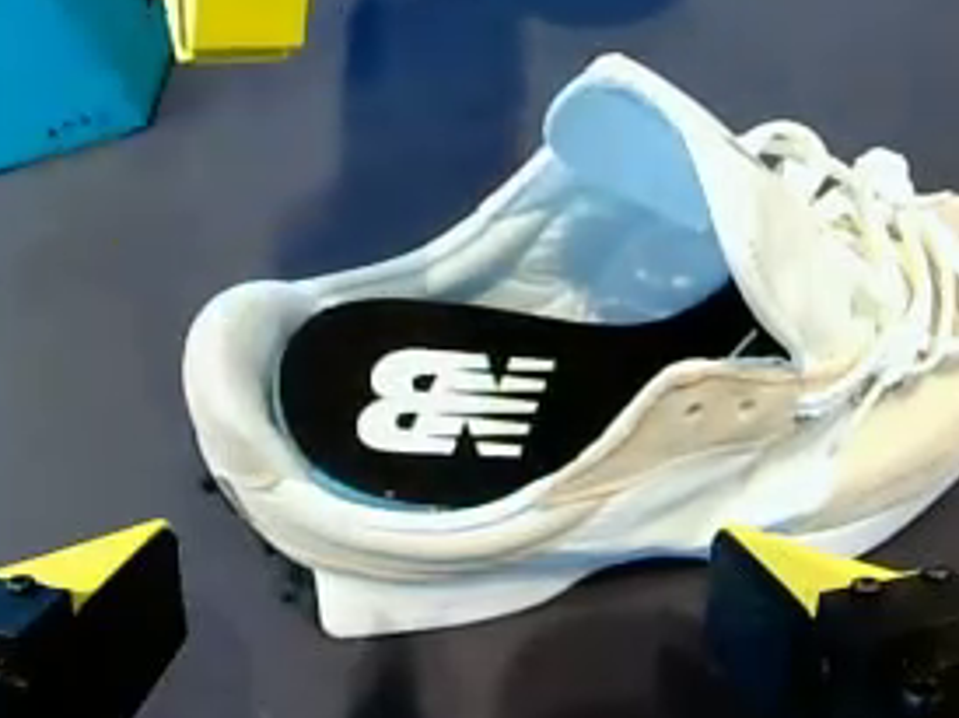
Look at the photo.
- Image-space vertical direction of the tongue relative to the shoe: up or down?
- Up.
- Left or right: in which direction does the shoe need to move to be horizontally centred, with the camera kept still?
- Left.
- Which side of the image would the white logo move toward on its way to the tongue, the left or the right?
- Right.
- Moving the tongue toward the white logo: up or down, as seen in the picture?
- Down.
